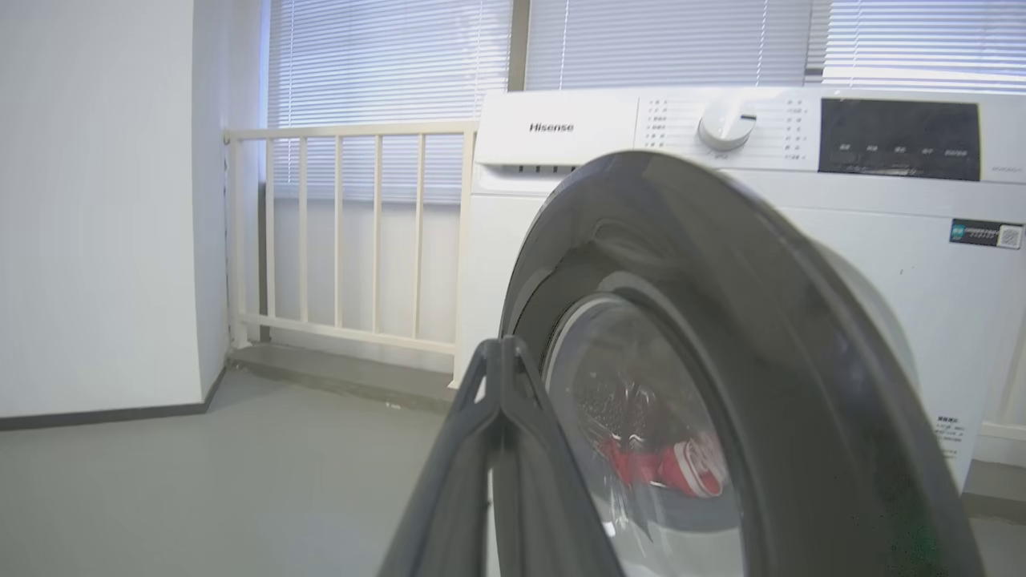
The white railing near (433, 345) is fixed. To meet it, should the white knob near (728, 119) go farther from the camera or closer to the camera? Reply with one of those two words.
=> farther
Vertically in the frame, which direction is the white railing near (433, 345) from the white knob near (728, 119): down or up?
=> down
To get the white knob near (728, 119) over to the white railing near (433, 345), would it have to go right or left in the image?
=> left
Does the width of the white knob near (728, 119) fall short of 3.1 inches? Answer yes or no.
=> yes
